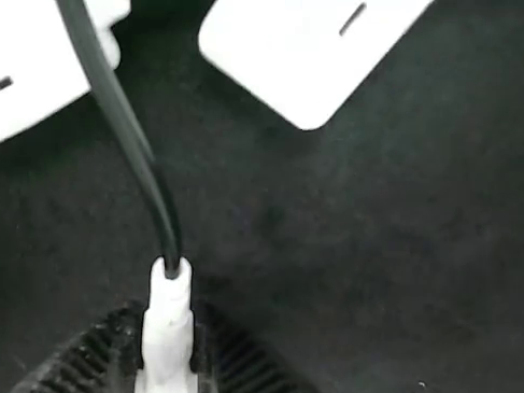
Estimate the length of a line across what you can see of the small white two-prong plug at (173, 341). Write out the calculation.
True size ~ 1.3 cm
Opposite edges: (141, 341), (193, 341)
Apparent size = 193 - 141 = 52 px
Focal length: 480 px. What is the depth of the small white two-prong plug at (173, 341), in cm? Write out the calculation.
Distance from the camera = focal length * true size / apparent size = 480 * 1.3 / 52 = 12.0 cm
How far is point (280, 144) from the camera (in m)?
0.113
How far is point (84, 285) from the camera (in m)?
0.141
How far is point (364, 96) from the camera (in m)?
0.106
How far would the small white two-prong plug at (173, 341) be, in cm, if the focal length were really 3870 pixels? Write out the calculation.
Distance from the camera = focal length * true size / apparent size = 3870 * 1.3 / 52 = 96.8 cm
